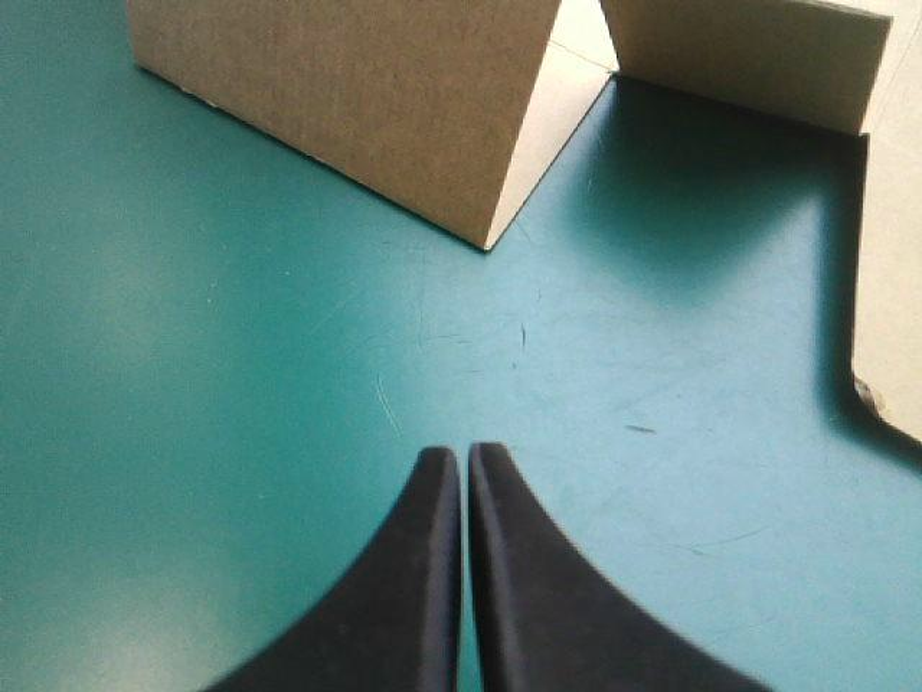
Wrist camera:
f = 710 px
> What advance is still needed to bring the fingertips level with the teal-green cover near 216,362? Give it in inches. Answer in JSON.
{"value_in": 5.1}
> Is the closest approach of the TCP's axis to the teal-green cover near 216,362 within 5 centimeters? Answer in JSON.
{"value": false}
